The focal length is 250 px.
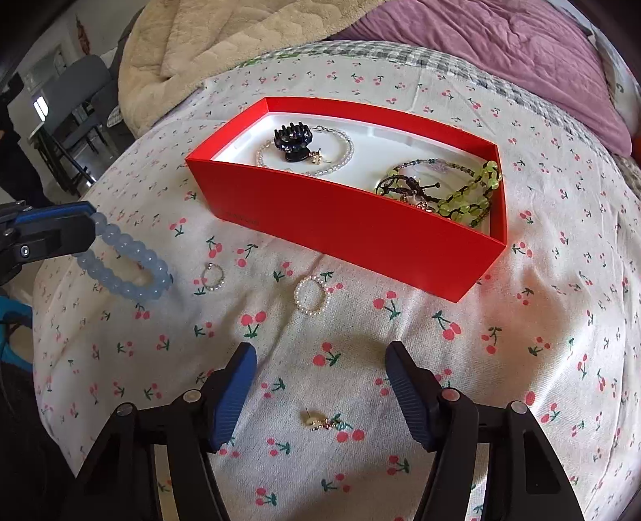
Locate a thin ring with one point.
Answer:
[211,277]

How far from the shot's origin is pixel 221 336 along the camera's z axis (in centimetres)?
13.0

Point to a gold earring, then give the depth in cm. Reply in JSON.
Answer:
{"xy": [317, 421], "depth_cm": 10.3}

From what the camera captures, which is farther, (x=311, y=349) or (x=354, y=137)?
(x=354, y=137)

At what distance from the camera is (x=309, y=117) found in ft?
0.548

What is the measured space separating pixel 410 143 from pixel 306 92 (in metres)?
0.213

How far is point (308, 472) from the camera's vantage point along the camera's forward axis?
0.087 metres

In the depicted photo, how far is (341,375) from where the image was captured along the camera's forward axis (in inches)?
4.50

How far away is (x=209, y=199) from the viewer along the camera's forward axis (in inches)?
6.28

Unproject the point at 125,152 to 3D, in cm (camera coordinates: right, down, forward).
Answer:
(-36.2, -21.2, 32.8)

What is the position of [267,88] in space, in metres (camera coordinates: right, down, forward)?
(-0.080, -0.266, 0.313)

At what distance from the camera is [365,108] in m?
0.149

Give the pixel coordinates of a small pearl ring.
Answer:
(311, 294)

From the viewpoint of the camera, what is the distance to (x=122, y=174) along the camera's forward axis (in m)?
0.277

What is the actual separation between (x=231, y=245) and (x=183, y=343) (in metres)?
0.071

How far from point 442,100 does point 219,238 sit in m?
0.298

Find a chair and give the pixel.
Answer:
(73,101)

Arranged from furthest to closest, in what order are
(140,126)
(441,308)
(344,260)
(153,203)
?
1. (140,126)
2. (153,203)
3. (344,260)
4. (441,308)

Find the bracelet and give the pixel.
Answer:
[126, 260]

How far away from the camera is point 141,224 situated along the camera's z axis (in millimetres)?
180

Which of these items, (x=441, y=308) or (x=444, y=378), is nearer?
(x=444, y=378)

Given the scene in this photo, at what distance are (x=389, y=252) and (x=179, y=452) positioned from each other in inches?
4.68
